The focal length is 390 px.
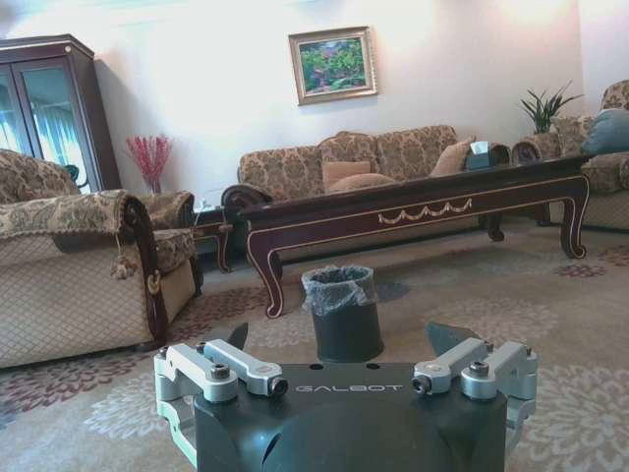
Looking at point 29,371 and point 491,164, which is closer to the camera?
point 29,371

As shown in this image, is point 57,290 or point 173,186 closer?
point 57,290

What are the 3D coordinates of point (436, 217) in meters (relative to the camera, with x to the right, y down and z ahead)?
(0.557, -0.109, 1.785)

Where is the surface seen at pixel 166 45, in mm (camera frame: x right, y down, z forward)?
(-1415, -1852, 3632)

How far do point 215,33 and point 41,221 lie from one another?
2989mm

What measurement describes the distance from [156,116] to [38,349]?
2737mm

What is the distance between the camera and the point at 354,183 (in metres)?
2.936

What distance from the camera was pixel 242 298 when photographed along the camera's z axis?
7.350ft

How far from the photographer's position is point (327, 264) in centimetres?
279.5

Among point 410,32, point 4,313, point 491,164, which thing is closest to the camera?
point 4,313

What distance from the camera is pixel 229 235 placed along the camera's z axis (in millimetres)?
3129

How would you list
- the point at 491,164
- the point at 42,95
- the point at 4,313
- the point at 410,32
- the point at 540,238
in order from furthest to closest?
the point at 410,32 → the point at 42,95 → the point at 540,238 → the point at 491,164 → the point at 4,313

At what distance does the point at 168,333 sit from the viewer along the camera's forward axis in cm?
181.9

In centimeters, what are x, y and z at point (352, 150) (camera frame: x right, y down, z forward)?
(33.8, -84.6, 362.2)

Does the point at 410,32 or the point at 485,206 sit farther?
the point at 410,32

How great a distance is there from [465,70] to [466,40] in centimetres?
28.9

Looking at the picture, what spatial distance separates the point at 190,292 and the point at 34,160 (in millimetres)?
1058

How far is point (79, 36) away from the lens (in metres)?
3.553

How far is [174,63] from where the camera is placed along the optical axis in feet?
11.995

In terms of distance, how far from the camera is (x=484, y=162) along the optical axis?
216.9 cm

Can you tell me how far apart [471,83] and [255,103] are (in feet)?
7.252

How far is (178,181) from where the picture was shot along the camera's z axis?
12.394 feet

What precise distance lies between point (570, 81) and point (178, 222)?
4.211 meters
